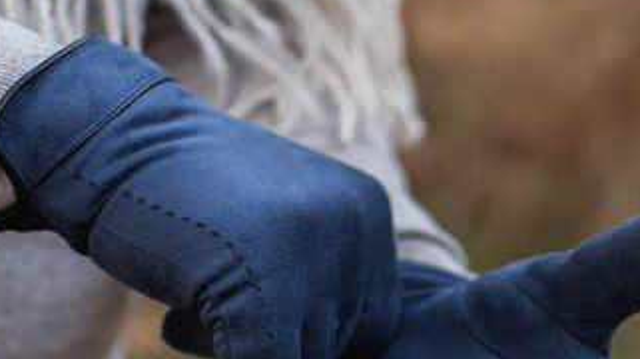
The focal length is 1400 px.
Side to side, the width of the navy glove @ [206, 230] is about 9.2 centimetres.
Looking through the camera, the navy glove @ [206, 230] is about 61.5 centimetres away.
